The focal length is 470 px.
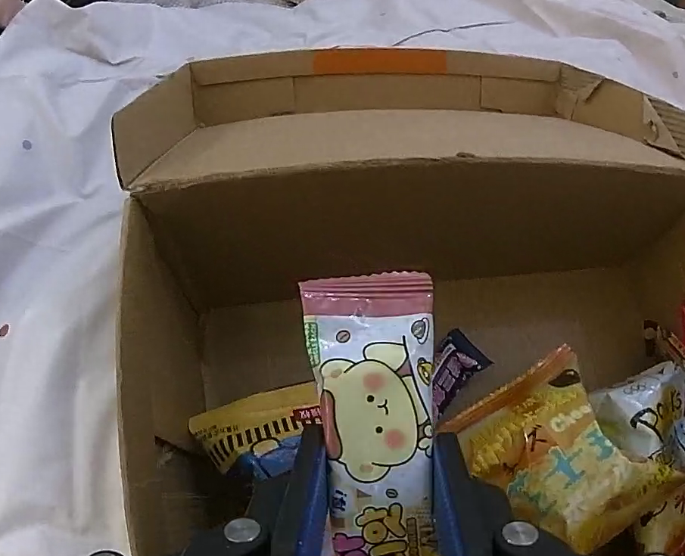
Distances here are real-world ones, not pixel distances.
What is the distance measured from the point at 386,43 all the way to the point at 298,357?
0.479 metres

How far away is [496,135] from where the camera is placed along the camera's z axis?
0.198m

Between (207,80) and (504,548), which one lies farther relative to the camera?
(207,80)

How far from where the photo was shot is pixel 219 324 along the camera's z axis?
0.239m

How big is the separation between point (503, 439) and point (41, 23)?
556 millimetres

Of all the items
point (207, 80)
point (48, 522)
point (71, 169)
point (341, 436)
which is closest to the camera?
point (341, 436)

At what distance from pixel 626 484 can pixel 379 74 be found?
0.296 meters

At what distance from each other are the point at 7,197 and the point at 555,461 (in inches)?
15.70

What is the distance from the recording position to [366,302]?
4.66 inches

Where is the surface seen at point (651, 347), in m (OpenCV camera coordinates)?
(0.186, 0.038, 0.235)

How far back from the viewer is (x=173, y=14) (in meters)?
0.544

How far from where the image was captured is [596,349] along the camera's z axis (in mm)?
244

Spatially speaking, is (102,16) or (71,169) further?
(102,16)

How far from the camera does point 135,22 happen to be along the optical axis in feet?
1.575

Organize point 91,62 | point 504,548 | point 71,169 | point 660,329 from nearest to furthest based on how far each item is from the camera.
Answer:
point 504,548, point 660,329, point 71,169, point 91,62

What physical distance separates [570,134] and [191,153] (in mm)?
199

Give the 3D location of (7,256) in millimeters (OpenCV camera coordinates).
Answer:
(-250, -23, 282)

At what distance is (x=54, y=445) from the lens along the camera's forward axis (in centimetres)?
22.0

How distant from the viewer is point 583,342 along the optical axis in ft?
0.807

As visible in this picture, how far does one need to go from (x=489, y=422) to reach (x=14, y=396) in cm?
27.6

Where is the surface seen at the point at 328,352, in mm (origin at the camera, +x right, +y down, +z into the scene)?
(-3, 18, 115)

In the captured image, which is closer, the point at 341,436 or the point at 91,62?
the point at 341,436

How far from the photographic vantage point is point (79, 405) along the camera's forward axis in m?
0.237
